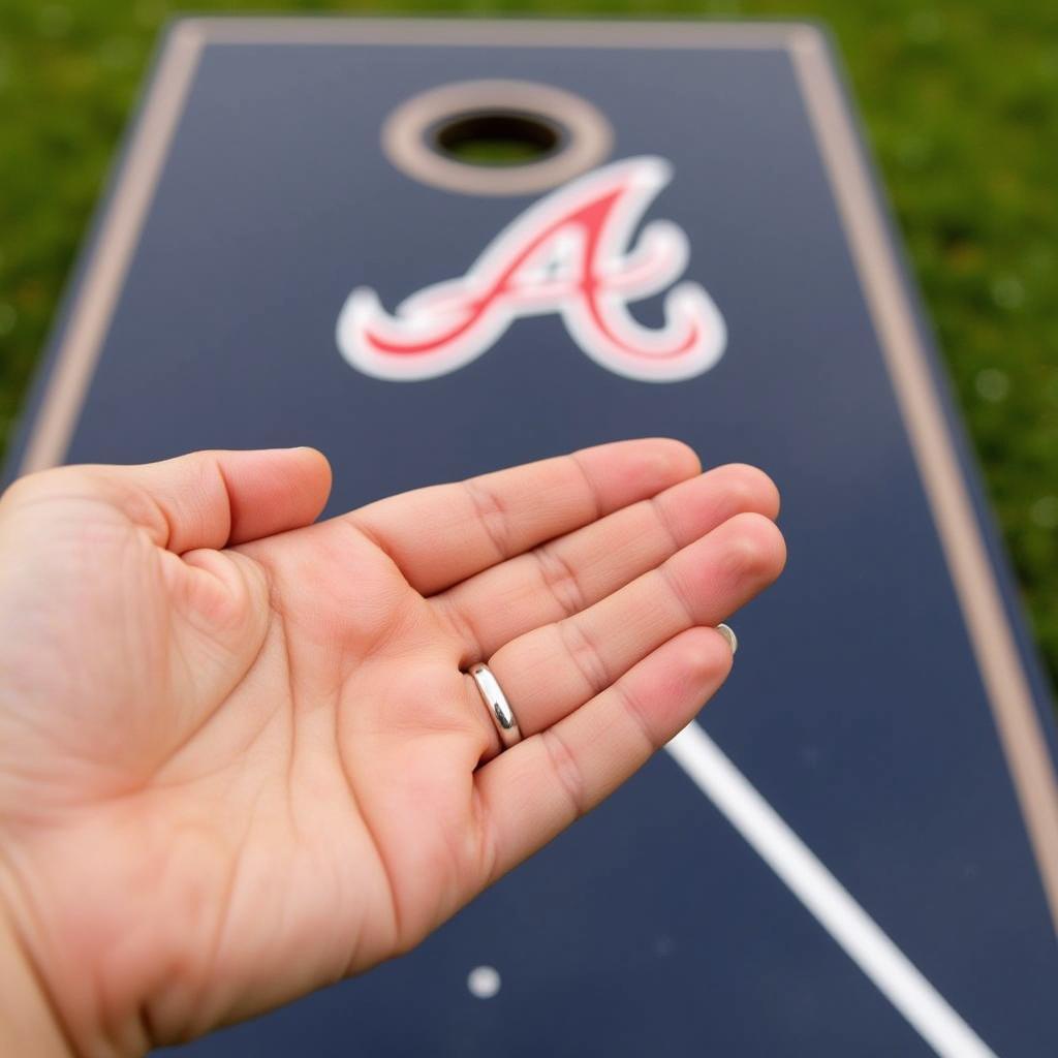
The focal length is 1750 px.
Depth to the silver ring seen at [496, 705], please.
Close to 15.5 in.
